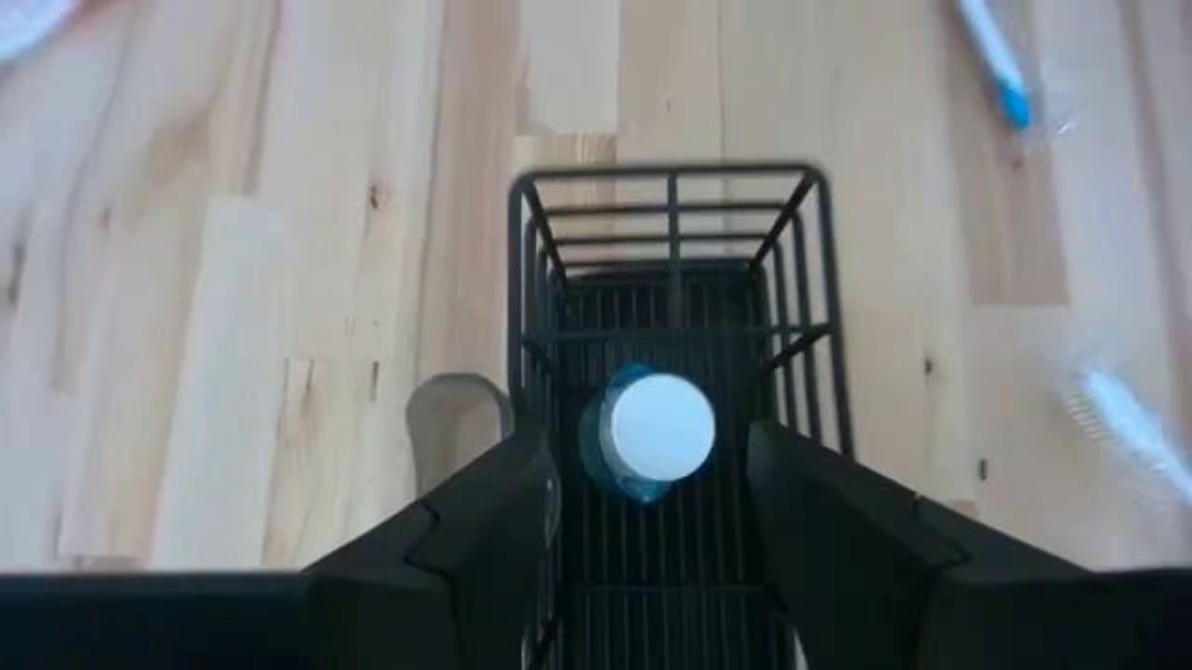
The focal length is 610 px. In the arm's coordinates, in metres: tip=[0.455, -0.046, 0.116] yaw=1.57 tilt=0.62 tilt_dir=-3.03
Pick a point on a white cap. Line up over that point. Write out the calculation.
White cap: pixel (663, 425)
Where the gripper would land: (655, 456)
Offset right in the image ≈ 0.002 m
Offset up in the image ≈ 0.007 m
Image right, in the arm's axes = (cos(yaw), sin(yaw)) = (cos(1.57), sin(1.57)) = (0.001, 1.000)
Image up, in the arm's axes = (-sin(yaw), cos(yaw)) = (-1.000, 0.001)
Move = offset right × image right + offset up × image up = 0.002 × (0.001, 1.000) + 0.007 × (-1.000, 0.001) = (-0.007, 0.002) m
Goal = tip + move = (0.455, -0.046) + (-0.007, 0.002) = (0.448, -0.044) m
Length of the move = √((-0.007)² + 0.002²) = 0.007 m
Lined up before the move (within 0.02 m)? 0.007 < 0.02, so yes
